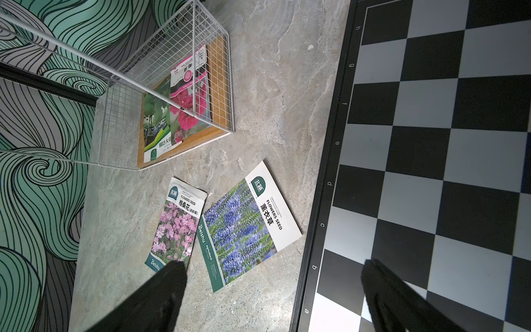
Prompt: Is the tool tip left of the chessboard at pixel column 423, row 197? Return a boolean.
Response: true

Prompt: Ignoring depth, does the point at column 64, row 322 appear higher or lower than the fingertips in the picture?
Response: lower

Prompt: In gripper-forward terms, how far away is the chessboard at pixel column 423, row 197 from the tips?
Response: approximately 6.4 cm

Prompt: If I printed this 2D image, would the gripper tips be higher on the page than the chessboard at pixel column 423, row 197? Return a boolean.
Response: false

